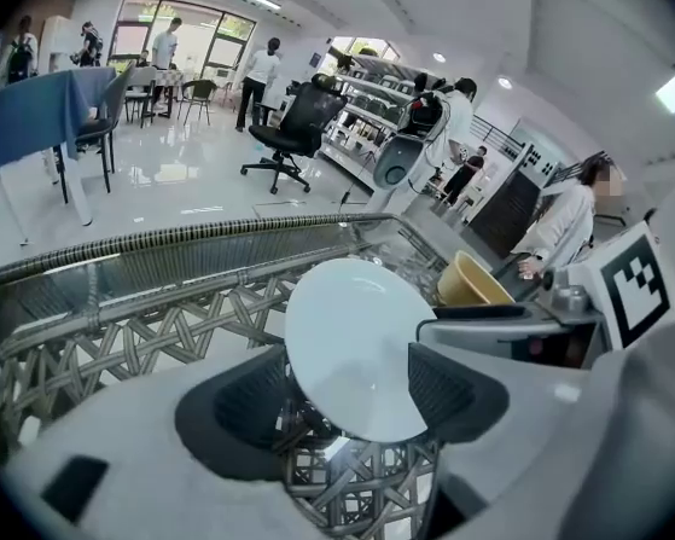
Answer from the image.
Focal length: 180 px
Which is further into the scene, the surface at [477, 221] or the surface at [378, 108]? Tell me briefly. The surface at [477, 221] is more distant.
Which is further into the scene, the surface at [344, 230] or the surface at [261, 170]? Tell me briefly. The surface at [261, 170] is more distant.
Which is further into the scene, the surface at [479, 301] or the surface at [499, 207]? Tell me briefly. The surface at [499, 207] is more distant.
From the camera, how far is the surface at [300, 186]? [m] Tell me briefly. Its depth is about 1.75 m.
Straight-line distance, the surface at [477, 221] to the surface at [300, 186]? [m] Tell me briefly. Just about 4.10 m.
